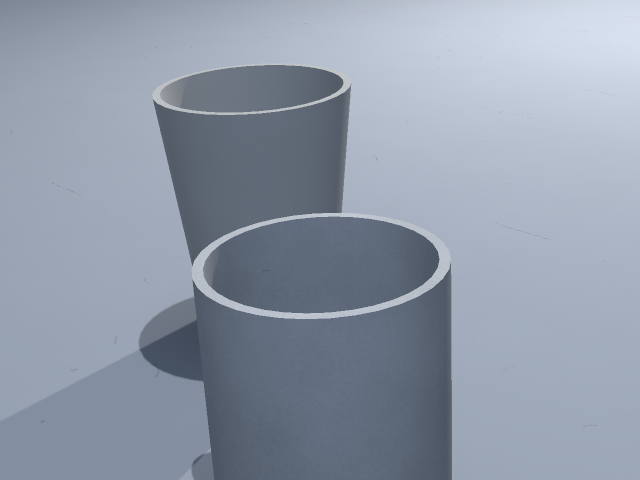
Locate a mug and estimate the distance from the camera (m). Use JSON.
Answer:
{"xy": [332, 364], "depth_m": 0.252}

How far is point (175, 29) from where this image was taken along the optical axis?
1.05 metres

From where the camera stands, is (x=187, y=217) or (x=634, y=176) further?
(x=634, y=176)

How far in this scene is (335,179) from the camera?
16.18 inches

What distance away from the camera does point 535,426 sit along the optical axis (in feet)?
1.21

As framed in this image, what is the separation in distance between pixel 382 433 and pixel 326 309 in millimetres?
64

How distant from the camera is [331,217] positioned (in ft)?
1.01

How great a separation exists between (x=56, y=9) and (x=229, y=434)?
3.328ft

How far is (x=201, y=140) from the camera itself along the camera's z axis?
0.39 m

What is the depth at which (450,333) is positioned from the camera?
27.9 centimetres

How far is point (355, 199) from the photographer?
0.58 meters

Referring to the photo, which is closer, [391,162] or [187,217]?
[187,217]

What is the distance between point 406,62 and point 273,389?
2.129 ft

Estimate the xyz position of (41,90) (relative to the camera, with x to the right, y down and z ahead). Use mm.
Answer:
(-224, -120, 851)

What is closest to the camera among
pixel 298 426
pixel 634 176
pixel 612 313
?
pixel 298 426

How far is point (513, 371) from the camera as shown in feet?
1.32

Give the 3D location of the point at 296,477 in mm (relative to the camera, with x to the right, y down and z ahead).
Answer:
(-6, 60, 265)

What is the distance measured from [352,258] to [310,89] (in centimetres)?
14.8
